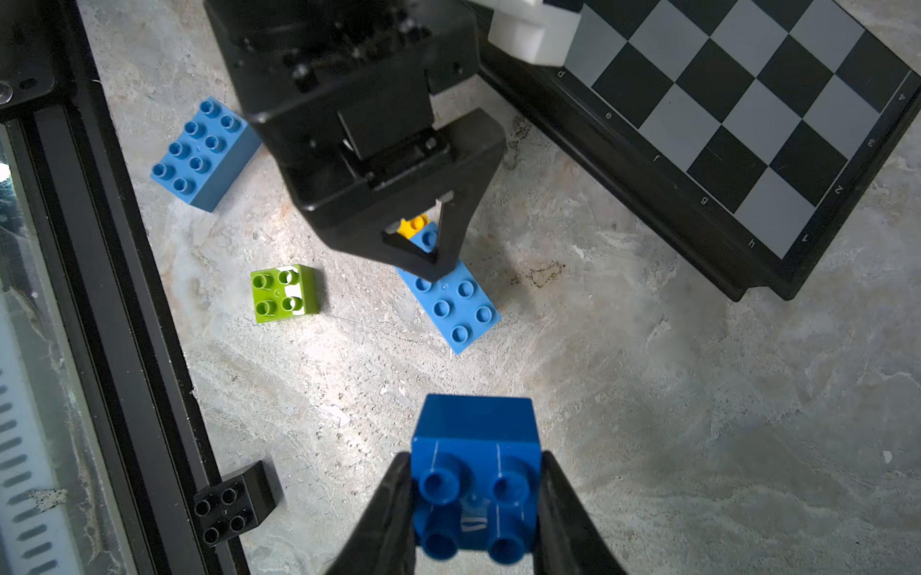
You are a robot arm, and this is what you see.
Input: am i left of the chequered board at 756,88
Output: Yes
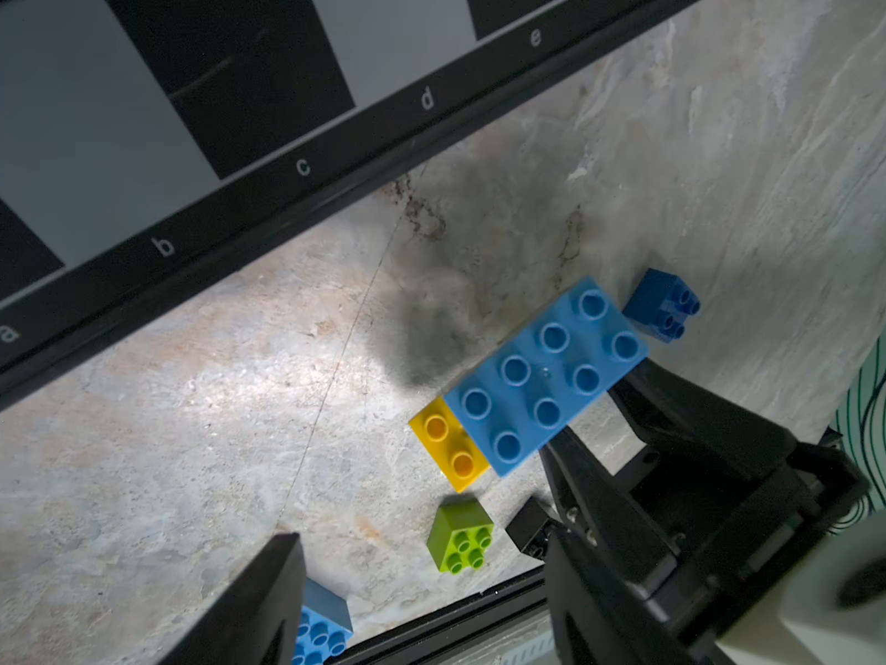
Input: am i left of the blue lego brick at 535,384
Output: Yes
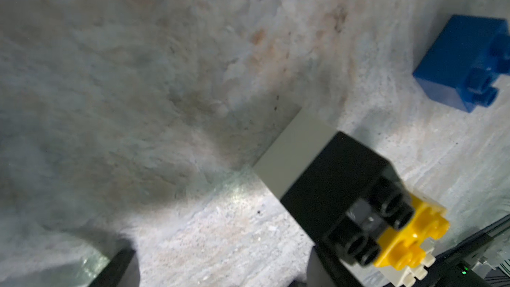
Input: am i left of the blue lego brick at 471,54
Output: Yes
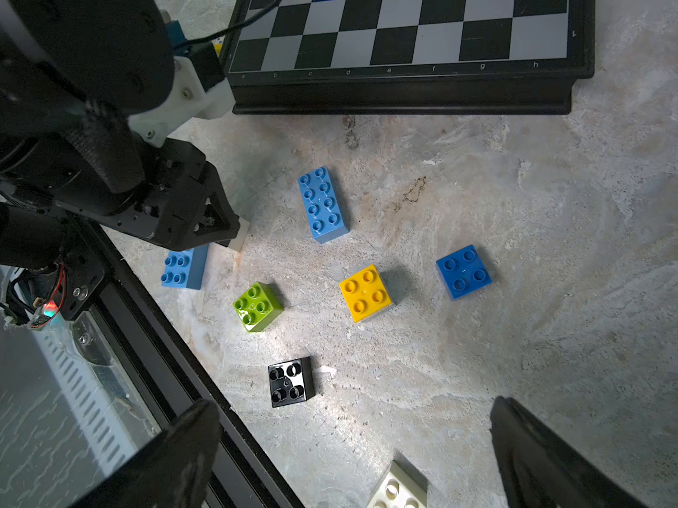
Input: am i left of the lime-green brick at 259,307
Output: No
